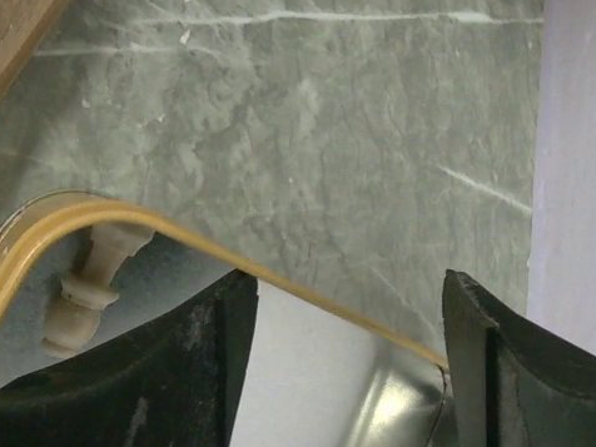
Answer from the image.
[request] Guess how far pixel (187, 48) is from the lens. Report lengths in mm. No need to be exact. Format: JSON
[reply] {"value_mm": 174}
[request] How far off is pixel (98, 135) from whoever took this picture? Report lengths in mm. No need to be exact. Format: JSON
[reply] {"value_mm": 165}
[request] How far away does pixel (581, 207) sit from the point where this was shot? Report lengths in mm. No need to be exact. Format: JSON
[reply] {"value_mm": 244}
[request] depth check: pixel (262, 353) vs pixel (163, 323), which is farther
Format: JSON
[reply] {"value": "pixel (262, 353)"}
[request] So how far away from us is pixel (117, 253) in this picture? Report lengths in mm. No need to be exact. Format: JSON
[reply] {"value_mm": 154}
